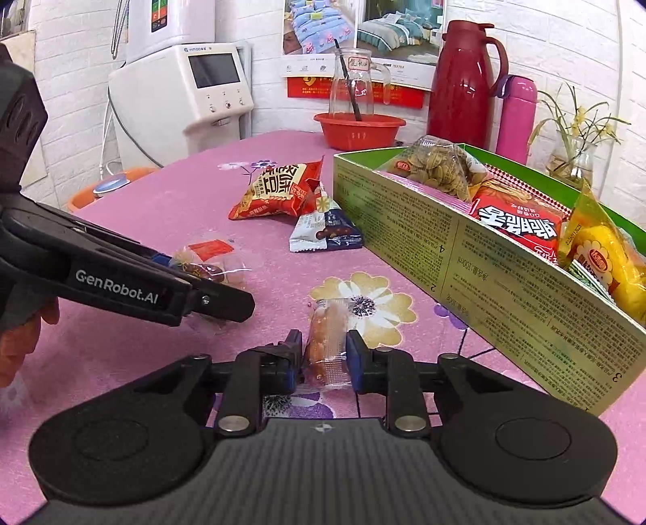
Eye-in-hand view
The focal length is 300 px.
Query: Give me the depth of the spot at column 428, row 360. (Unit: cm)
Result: Estimated at 16.0 centimetres.
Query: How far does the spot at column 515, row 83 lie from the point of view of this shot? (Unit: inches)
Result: It's roughly 14.2 inches from the lens.
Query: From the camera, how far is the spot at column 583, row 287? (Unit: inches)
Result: Somewhere near 4.0 inches.
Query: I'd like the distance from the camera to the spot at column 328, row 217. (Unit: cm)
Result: Depth: 24.4 centimetres.
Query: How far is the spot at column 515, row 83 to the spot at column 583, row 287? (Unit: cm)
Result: Somewhere around 44.9 centimetres.
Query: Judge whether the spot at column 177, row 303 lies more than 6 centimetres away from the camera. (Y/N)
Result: Y
